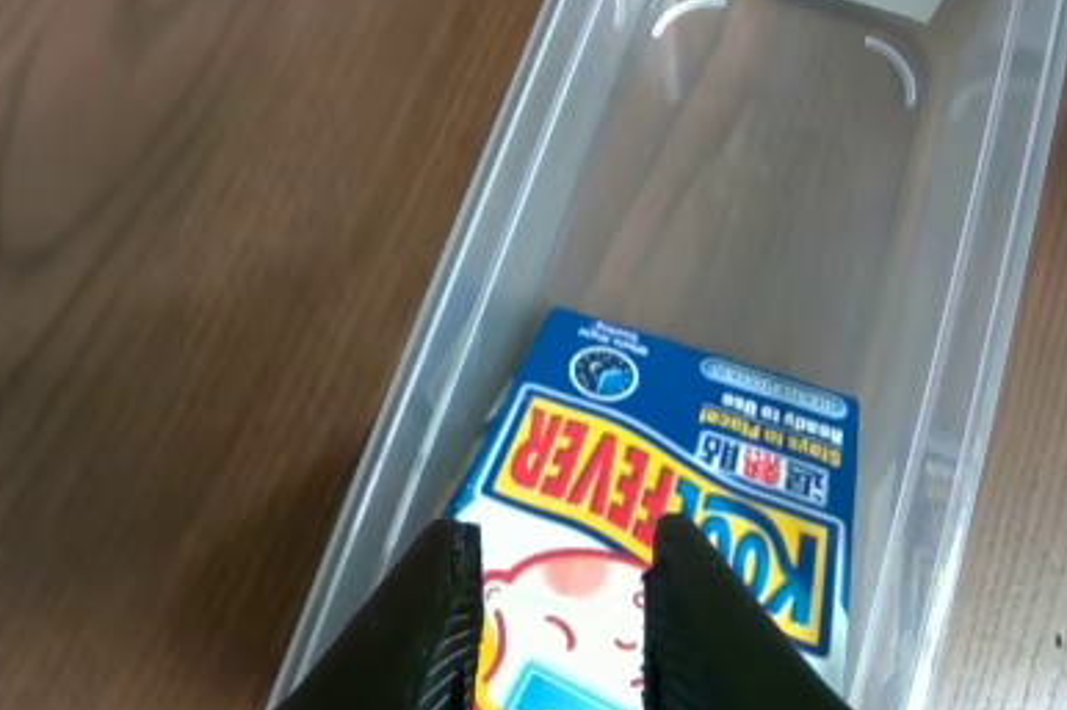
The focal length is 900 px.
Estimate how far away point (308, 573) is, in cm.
29.8
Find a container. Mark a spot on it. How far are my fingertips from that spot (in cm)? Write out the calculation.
Where the fingertips would meet: pixel (529, 565), depth: about 9.5 cm
Container: pixel (758, 186), depth: about 32.8 cm
Ahead = object depth - fingertip depth = 32.8 - 9.5 = 23.3 cm
Right of the fingertips: about 8.1 cm
Down from the fingertips: about -5.6 cm
Total distance = sqrt(ahead^2 + right^2 + down^2) = sqrt(23.3^2 + 8.1^2 + (-5.6)^2) = 25.3 cm
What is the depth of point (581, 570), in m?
0.242
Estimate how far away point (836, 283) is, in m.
0.314
